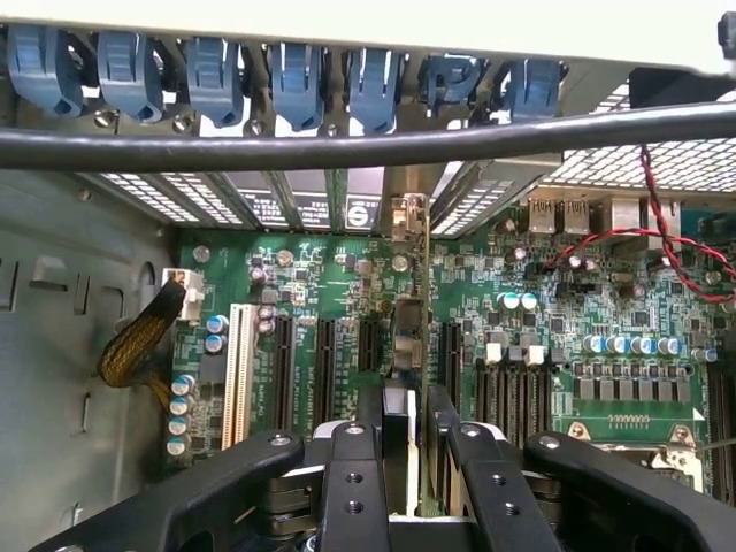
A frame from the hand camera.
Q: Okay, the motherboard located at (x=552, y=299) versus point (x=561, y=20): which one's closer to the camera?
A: point (x=561, y=20)
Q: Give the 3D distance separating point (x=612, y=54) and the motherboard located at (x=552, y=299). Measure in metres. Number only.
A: 0.166
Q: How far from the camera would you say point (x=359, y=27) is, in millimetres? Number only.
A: 82
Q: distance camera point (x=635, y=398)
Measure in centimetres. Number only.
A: 22.6
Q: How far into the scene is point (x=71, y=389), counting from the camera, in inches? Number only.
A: 6.1
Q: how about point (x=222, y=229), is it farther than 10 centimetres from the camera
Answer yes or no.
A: Yes
